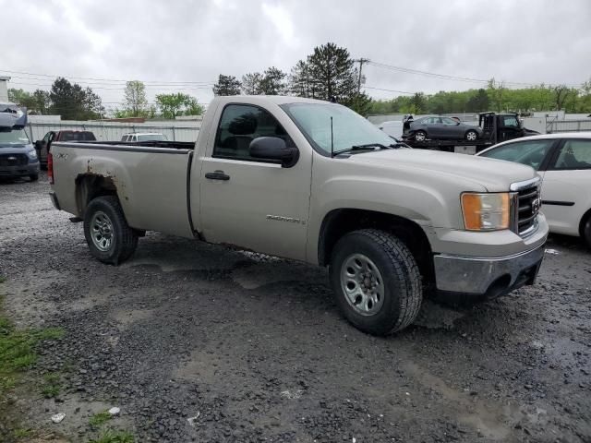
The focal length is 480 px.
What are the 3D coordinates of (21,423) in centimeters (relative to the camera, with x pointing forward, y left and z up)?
(278, 159, -117)

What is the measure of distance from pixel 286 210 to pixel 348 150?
750mm

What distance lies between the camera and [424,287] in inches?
179

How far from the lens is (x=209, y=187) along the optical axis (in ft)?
15.3

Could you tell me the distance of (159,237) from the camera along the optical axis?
725 cm

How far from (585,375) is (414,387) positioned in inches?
48.5

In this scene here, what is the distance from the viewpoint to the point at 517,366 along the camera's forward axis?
11.3ft

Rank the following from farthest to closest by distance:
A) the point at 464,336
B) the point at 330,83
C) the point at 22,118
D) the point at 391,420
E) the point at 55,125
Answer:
1. the point at 330,83
2. the point at 55,125
3. the point at 22,118
4. the point at 464,336
5. the point at 391,420

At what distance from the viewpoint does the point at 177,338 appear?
152 inches

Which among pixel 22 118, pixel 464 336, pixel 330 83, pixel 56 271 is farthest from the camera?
pixel 330 83

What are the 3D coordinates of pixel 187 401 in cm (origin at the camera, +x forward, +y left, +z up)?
(299, 67, -112)

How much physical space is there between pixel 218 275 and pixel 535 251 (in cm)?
326

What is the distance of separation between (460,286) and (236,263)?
123 inches

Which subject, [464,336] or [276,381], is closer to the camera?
[276,381]

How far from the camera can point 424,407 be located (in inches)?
116

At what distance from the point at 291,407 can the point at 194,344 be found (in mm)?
1122

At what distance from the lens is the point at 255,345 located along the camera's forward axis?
3738 mm

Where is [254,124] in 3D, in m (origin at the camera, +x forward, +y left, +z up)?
(4.52, 0.39, 0.92)

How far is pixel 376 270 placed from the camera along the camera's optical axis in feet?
12.1

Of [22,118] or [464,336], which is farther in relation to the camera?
[22,118]

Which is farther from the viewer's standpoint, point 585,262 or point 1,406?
point 585,262

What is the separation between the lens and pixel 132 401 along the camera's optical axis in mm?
2988

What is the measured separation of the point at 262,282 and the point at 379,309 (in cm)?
177
